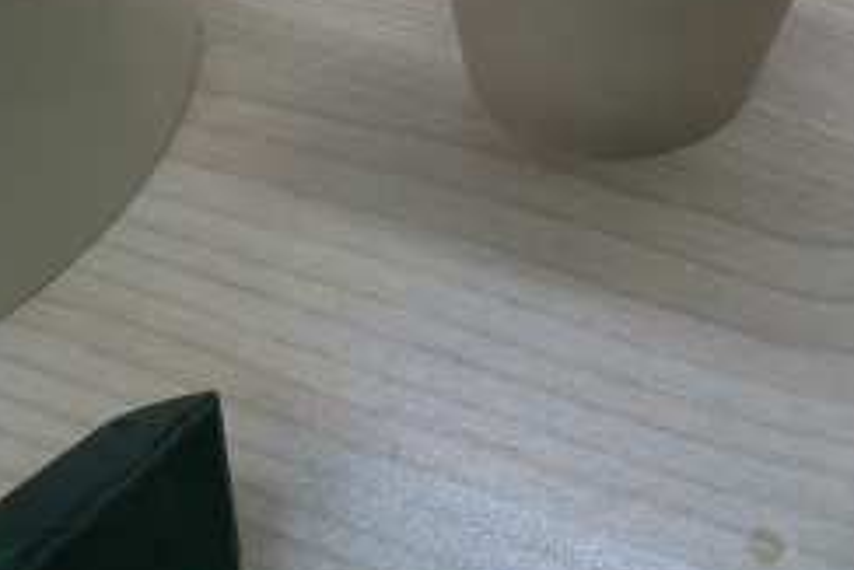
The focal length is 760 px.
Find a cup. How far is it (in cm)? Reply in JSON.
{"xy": [617, 40], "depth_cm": 10.2}
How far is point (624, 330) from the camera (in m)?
0.111
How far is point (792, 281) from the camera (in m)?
0.115
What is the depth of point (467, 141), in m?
0.127
